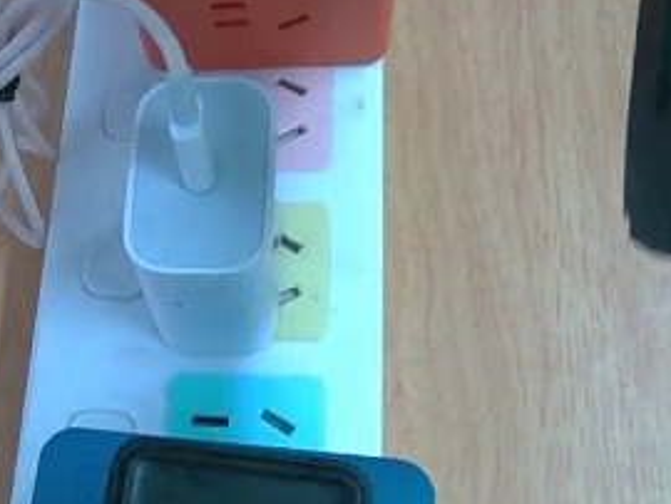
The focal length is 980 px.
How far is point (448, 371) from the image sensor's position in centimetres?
24.3

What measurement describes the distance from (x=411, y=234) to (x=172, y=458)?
0.556 ft

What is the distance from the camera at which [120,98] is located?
0.788 feet

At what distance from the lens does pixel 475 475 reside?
23.2 centimetres

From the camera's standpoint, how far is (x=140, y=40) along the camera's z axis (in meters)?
0.247

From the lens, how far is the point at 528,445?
0.774 feet

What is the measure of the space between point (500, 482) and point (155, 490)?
15.3 centimetres

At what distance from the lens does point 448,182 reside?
0.867 feet

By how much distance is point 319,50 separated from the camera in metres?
0.230

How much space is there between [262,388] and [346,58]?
80mm

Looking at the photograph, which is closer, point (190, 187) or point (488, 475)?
point (190, 187)

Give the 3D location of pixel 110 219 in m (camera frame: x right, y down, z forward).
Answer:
(-0.053, -0.008, 0.225)

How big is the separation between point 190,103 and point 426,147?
103 millimetres

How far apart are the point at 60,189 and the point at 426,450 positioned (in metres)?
0.107

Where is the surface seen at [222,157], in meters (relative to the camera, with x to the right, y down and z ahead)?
(-0.022, -0.018, 0.184)

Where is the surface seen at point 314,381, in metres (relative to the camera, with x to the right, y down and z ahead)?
(-0.005, 0.028, 0.210)

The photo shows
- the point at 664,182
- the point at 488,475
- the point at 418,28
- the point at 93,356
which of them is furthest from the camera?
the point at 418,28

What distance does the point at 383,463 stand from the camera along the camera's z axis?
0.468 feet

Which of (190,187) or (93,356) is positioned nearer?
(190,187)

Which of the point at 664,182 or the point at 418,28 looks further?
the point at 418,28

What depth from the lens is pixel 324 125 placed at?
0.762 feet

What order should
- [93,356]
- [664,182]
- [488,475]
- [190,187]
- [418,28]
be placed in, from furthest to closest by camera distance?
[418,28] → [488,475] → [93,356] → [190,187] → [664,182]

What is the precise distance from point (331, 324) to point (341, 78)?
2.38 inches
